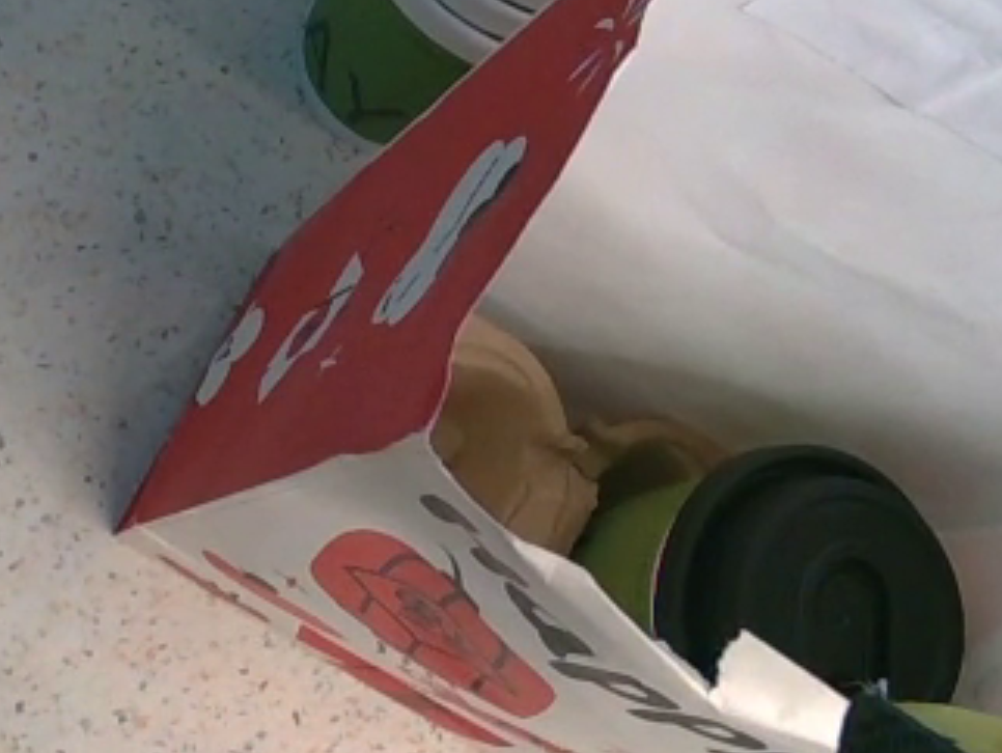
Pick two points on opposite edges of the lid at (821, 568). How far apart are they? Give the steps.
Real span ≈ 8.0 cm
Edge pixels: (664, 550), (958, 585)
Span in pixels = sqrt((958 - 664)^2 + (585 - 550)^2) = 296 px
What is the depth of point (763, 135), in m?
0.25
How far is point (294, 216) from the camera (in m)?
0.42
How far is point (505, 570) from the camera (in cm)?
14.5
